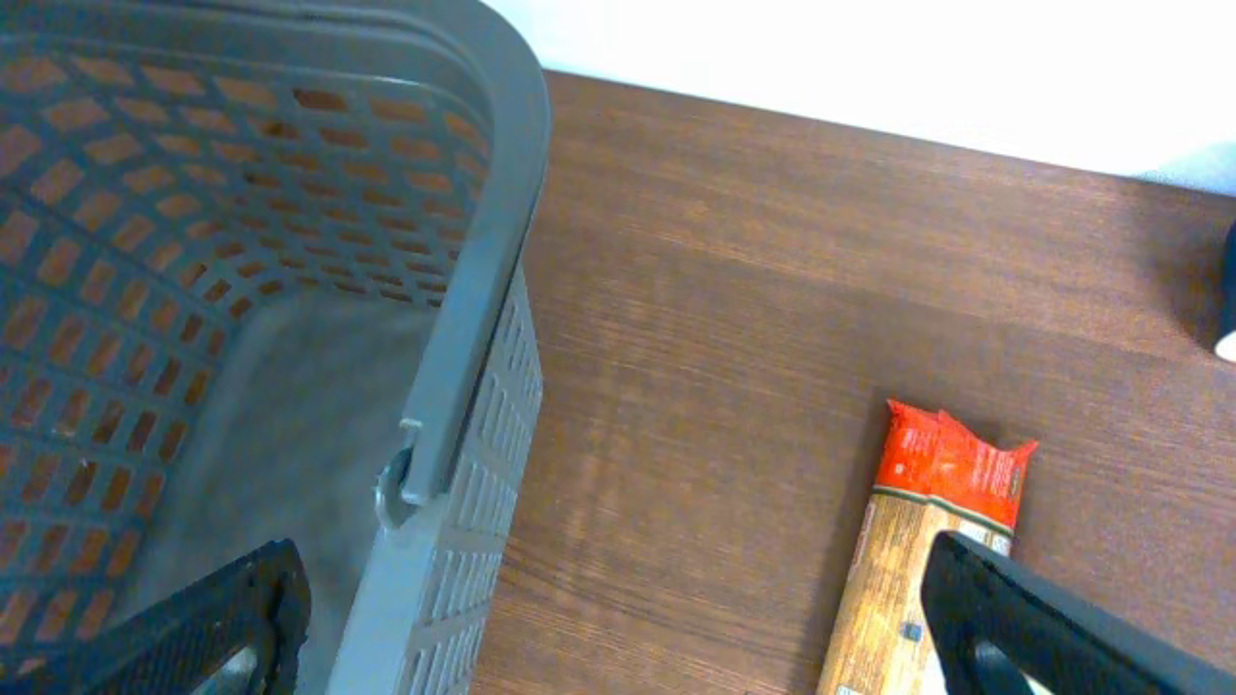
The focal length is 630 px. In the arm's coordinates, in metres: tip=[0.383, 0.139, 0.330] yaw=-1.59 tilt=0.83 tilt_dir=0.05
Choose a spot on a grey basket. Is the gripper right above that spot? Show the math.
Grey basket: pixel (263, 151)
Going straight down, the gripper lands at: (655, 590)
Error right in the picture ≈ -0.192 m
Error up in the picture ≈ 0.203 m
Picture right, in the arm's axes = (cos(yaw), sin(yaw)) = (cos(-1.59), sin(-1.59)) = (-0.019, -1.000)
Picture up, in the arm's axes = (-sin(yaw), cos(yaw)) = (1.000, -0.019)
Move = error right × picture right + error up × picture up = -0.192 × (-0.019, -1.000) + 0.203 × (1.000, -0.019) = (0.207, 0.188) m
New position = tip + move = (0.383, 0.139) + (0.207, 0.188) = (0.590, 0.327) m
Length of the move = √(0.207² + 0.188²) = 0.280 m
Lined up (within 0.02 m)? 0.280 ≥ 0.02, so no
